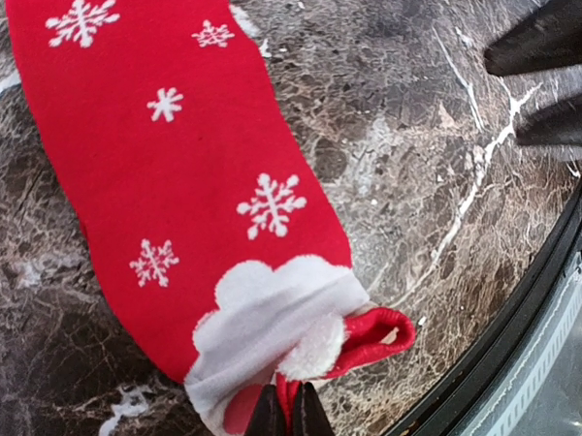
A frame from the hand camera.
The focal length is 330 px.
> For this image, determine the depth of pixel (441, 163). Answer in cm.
approx. 15.9 centimeters
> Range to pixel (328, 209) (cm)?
approx. 11.8 centimeters
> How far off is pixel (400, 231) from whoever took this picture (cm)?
approx. 14.3 centimeters
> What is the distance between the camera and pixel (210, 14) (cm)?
approx. 10.2 centimeters
